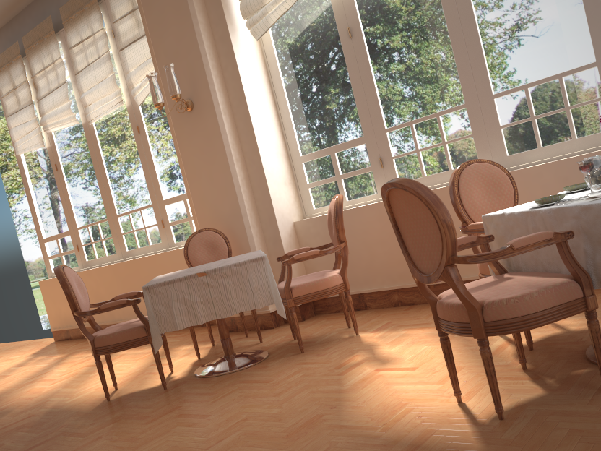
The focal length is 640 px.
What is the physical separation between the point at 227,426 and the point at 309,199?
8.84 ft

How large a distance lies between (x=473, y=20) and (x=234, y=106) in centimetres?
195

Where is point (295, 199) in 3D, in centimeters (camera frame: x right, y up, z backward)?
(-4, 22, -540)

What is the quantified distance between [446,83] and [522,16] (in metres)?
0.63

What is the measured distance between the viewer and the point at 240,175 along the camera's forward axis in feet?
17.0

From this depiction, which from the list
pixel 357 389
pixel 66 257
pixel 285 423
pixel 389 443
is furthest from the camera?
pixel 66 257

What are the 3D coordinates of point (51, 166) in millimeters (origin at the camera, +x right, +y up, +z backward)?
(-3020, 715, -7678)

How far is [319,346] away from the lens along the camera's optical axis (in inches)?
164

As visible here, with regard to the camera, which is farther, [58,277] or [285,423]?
[58,277]

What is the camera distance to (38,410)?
4.27 meters

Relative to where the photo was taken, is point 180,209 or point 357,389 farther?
point 180,209

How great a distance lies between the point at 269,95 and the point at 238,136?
443 millimetres

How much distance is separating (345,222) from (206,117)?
143 cm

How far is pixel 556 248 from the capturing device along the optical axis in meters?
2.47

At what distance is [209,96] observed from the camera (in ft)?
16.9

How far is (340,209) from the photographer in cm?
418

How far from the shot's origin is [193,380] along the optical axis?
4.06 metres

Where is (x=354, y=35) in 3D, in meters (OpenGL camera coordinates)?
(0.40, 1.42, -4.84)

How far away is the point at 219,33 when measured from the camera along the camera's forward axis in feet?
17.0

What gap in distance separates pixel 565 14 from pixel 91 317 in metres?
3.58

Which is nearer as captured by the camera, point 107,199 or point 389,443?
point 389,443

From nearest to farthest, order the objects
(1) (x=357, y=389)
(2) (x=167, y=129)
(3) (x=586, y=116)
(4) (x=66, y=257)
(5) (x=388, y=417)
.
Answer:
(5) (x=388, y=417)
(1) (x=357, y=389)
(3) (x=586, y=116)
(2) (x=167, y=129)
(4) (x=66, y=257)

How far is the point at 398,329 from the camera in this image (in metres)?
4.09
